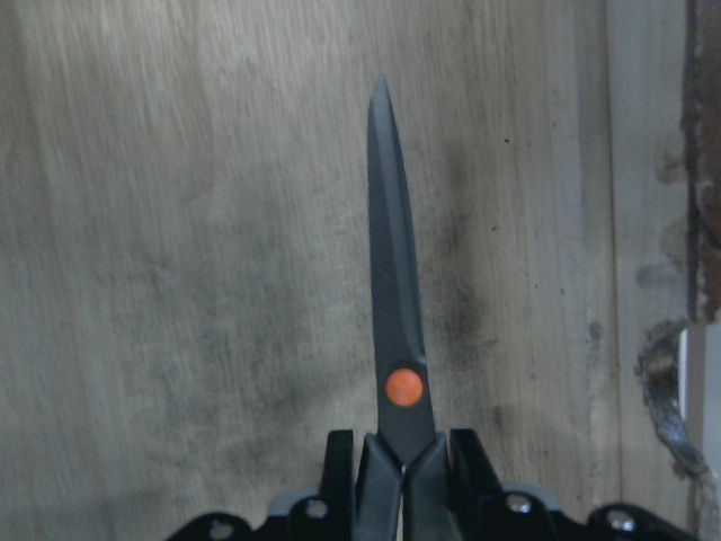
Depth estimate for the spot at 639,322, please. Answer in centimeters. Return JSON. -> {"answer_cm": 14.4}
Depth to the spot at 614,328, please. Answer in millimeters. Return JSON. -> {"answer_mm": 153}
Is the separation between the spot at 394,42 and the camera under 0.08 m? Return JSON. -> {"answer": false}
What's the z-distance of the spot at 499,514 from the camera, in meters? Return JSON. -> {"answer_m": 0.110}
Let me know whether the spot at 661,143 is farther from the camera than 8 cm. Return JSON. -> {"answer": true}
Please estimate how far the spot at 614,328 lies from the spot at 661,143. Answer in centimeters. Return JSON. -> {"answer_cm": 5.4}
